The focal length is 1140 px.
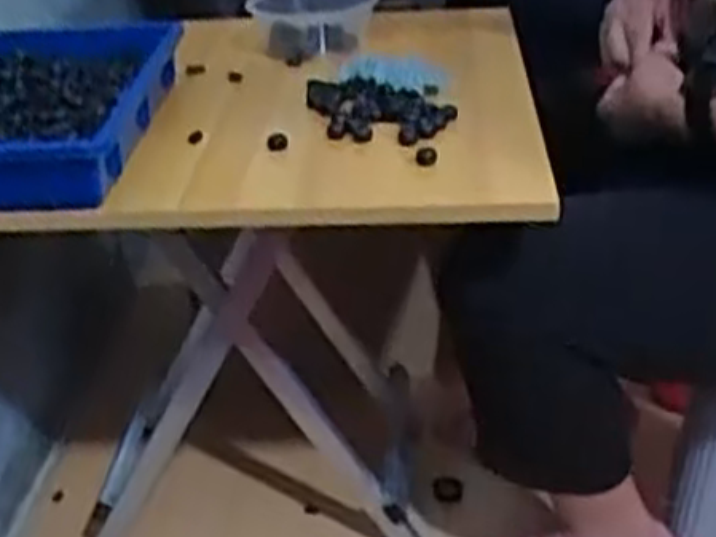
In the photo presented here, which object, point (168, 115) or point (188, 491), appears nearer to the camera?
point (168, 115)

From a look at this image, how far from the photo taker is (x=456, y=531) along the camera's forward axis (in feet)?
4.54

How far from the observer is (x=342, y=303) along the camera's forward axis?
154.2cm

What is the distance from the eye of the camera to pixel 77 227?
93.1 cm

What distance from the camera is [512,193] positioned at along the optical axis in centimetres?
90.8

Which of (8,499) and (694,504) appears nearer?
(694,504)

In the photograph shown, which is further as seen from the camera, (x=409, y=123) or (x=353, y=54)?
(x=353, y=54)

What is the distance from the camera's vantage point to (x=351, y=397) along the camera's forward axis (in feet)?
4.72

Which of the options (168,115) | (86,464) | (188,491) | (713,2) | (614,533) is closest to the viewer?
(713,2)

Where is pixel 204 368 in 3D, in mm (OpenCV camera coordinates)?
(-165, 109, 1228)

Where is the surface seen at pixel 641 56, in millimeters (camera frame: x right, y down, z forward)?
(254, -190, 1042)

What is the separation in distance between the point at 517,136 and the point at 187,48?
1.485 ft

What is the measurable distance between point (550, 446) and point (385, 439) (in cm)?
41.7

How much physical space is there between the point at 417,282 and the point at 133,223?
0.64m

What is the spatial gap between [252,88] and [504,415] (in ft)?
1.38

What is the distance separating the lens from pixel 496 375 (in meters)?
1.02

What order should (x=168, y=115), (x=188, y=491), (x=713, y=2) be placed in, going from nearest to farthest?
(x=713, y=2) < (x=168, y=115) < (x=188, y=491)

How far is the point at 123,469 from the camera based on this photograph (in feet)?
4.66

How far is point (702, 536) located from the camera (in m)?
1.20

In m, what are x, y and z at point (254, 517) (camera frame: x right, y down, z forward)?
(-0.122, 0.294, 1.340)

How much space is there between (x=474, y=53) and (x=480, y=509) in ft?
1.76

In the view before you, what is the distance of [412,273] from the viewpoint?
1.49 m
